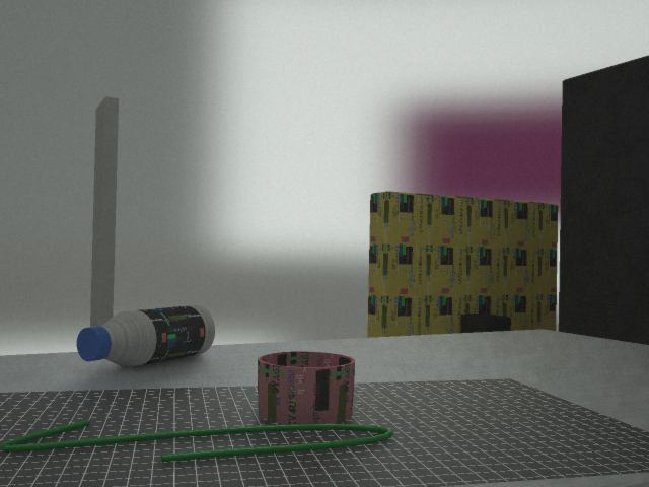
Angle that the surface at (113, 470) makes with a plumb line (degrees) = 90 deg
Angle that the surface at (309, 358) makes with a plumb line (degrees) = 1 deg
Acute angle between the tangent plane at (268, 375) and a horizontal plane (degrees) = 89 deg
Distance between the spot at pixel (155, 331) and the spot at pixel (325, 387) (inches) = 10 inches
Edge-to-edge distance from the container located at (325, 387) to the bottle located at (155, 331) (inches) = 7 inches
